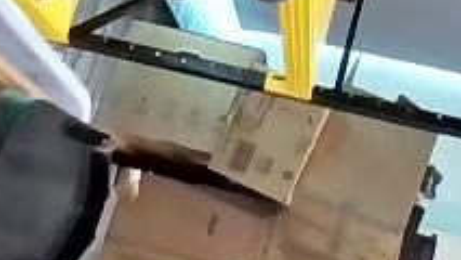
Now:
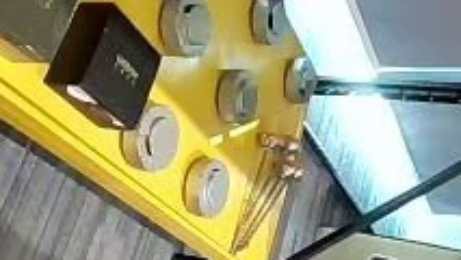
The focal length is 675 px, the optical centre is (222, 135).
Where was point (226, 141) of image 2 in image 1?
out of view
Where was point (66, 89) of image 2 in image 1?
out of view
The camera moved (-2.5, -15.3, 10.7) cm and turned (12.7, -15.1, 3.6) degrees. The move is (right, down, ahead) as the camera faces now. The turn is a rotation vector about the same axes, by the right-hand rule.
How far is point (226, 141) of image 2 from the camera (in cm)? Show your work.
In image 1: out of view, so can't triangulate
Estimated depth ~ 103.1 cm
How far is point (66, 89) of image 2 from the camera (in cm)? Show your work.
In image 1: out of view, so can't triangulate
Estimated depth ~ 68.9 cm
